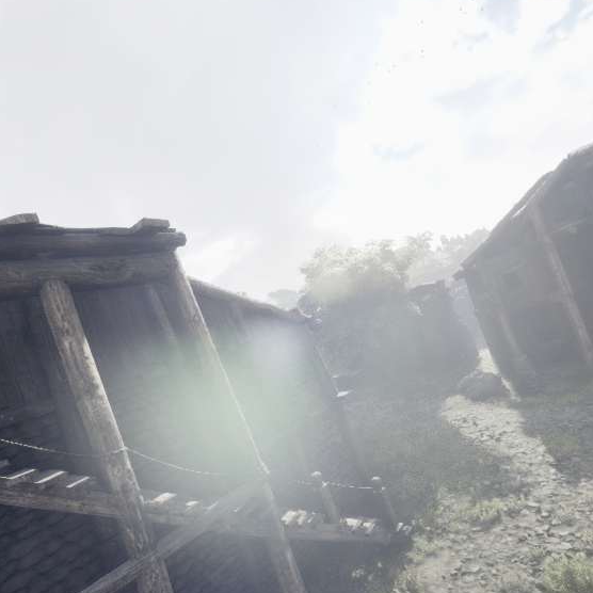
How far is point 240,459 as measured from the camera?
22.7ft

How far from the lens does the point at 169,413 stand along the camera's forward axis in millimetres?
8395

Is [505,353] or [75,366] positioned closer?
[75,366]

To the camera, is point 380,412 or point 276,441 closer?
point 276,441

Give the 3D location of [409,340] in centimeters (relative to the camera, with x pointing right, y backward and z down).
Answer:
(959, -2861, 385)

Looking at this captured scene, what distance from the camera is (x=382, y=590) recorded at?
734 cm

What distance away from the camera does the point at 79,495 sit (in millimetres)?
5089

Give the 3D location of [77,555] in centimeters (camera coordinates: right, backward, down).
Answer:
(-416, -640, 493)

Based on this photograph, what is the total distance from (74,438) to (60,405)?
73 cm

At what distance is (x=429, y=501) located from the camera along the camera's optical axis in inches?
402

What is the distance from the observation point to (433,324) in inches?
1037

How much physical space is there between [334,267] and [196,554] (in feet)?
58.3

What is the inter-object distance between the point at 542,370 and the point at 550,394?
3.34 metres

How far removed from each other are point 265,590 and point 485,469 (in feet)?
24.8

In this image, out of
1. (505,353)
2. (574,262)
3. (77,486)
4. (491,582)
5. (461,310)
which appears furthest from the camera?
(461,310)

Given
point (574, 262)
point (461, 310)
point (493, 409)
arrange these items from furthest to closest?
point (461, 310) > point (574, 262) > point (493, 409)

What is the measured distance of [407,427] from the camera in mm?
15240

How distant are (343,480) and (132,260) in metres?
9.40

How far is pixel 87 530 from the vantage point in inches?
261

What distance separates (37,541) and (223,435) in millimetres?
4063

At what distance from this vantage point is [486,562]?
24.2 feet

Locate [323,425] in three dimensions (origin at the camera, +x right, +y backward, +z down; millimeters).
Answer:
(924, -11272, 4351)

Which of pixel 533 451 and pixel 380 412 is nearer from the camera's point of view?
pixel 533 451
